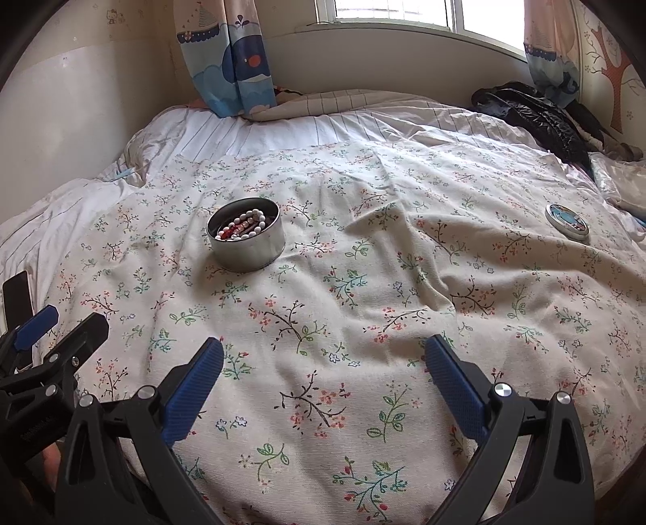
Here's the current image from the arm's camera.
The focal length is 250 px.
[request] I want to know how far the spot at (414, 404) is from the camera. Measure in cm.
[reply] Approximately 15.0 centimeters.
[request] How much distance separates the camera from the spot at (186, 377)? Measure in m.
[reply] Approximately 0.077 meters.
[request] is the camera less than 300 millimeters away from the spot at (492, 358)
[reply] Yes.
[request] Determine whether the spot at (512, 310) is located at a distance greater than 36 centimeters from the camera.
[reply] No.
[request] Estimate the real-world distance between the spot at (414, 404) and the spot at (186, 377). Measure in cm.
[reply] Approximately 14.7 centimeters.
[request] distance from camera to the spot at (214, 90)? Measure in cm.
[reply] Approximately 71.7 centimeters.
